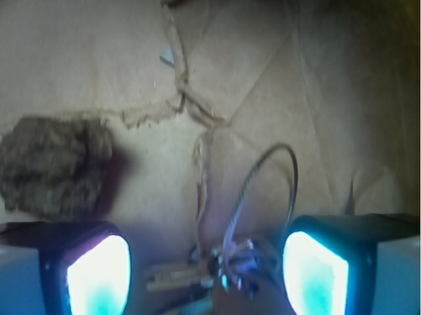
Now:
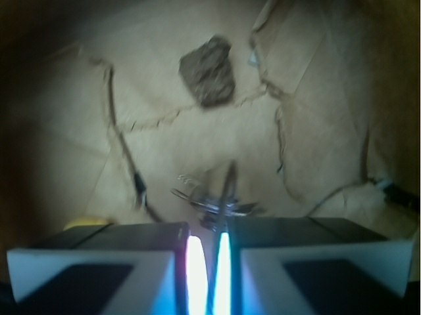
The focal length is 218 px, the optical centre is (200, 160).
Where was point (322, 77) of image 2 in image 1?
[280, 101]
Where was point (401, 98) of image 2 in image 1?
[413, 145]
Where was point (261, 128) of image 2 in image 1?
[168, 171]
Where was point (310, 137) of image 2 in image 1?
[254, 197]
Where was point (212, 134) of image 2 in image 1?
hidden
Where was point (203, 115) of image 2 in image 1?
hidden
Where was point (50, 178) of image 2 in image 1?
out of view
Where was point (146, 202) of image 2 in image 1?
out of view
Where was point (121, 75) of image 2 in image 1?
out of view
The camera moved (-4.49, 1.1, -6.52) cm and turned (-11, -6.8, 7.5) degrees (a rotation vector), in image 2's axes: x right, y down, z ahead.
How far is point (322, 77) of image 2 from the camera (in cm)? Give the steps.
Same point in image 1: (280, 101)
Lens distortion: too large to triangulate
Estimated depth: about 14.4 cm
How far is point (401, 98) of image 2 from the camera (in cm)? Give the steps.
Same point in image 1: (413, 145)
Lens distortion: too large to triangulate
Estimated depth: about 12.0 cm
